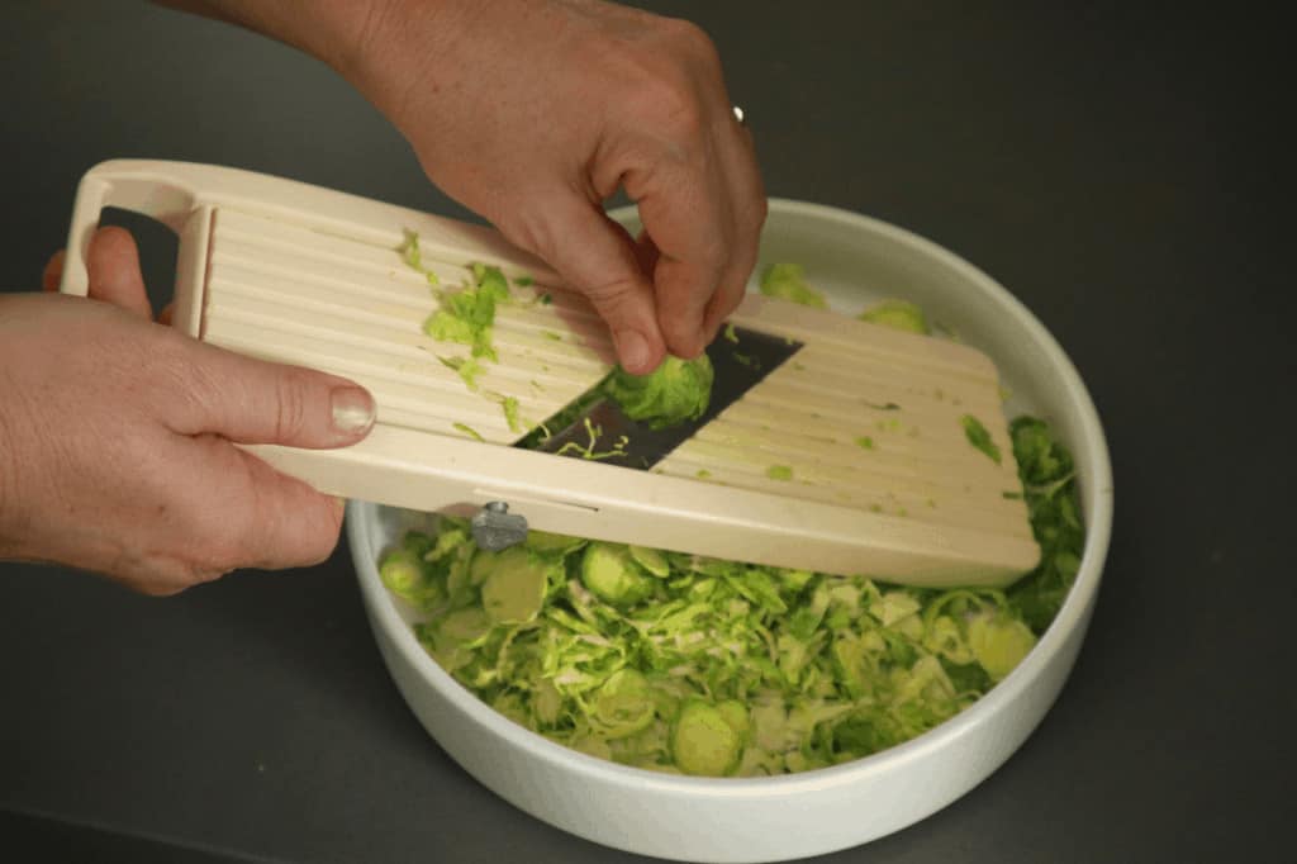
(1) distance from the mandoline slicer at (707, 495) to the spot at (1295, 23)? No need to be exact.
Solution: Somewhere around 0.39 m.
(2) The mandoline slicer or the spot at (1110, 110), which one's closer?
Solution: That would be the mandoline slicer.
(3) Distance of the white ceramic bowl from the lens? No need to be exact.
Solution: I'd say 0.66 m.
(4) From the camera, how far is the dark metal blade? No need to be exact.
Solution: Around 0.72 m.
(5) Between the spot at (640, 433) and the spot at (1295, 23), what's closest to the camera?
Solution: The spot at (640, 433).
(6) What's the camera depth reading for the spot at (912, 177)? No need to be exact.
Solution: About 0.90 m from the camera.
